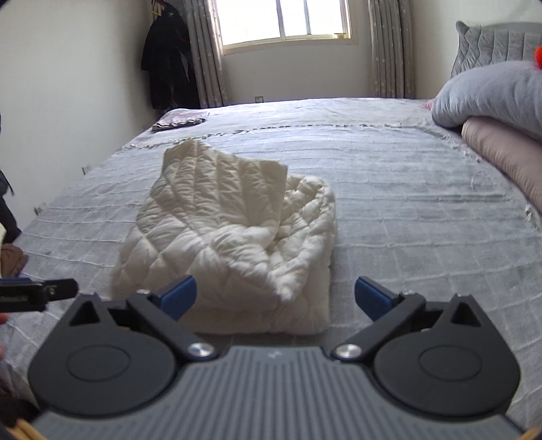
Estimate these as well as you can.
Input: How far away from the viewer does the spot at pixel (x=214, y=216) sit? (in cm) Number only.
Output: 29.3
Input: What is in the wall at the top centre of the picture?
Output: It is a window.
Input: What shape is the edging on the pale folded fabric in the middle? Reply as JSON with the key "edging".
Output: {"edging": "scalloped"}
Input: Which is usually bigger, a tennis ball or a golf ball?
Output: A tennis ball is usually bigger.
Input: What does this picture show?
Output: A bedroom seen past a black gripper, with a crumpled, folded piece of cream fabric lying on a bed with a grey-blue cover, and a window with curtains behind it.
